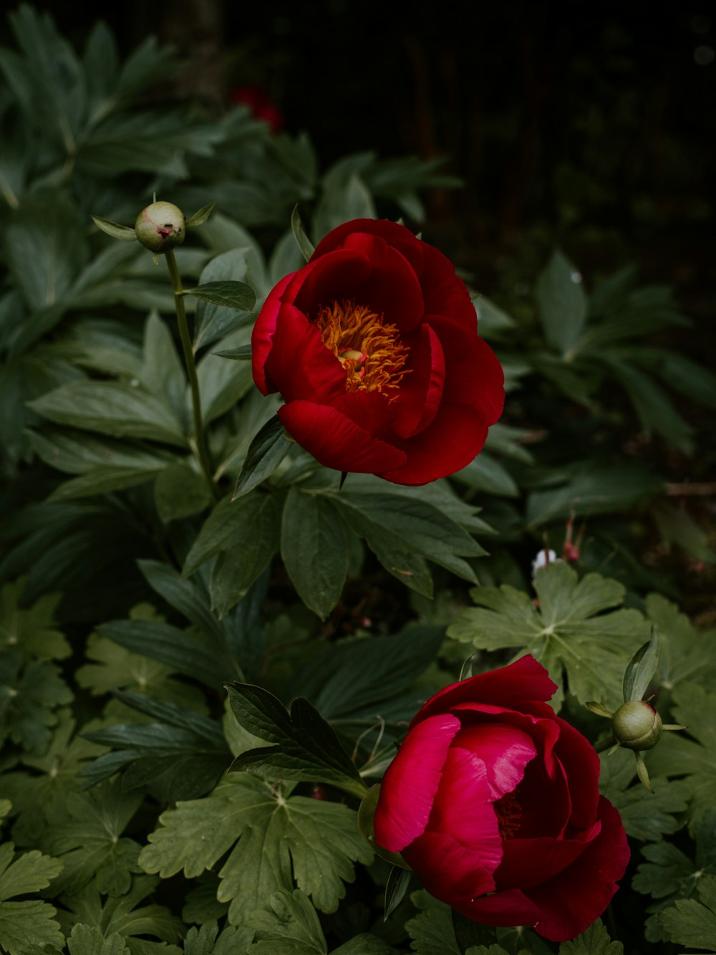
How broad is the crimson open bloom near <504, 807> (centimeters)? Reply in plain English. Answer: It's about 11.0cm across.
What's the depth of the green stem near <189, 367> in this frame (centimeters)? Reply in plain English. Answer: Estimated at 64.3cm.
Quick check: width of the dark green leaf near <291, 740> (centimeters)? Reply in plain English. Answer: That'd be about 3.5cm.
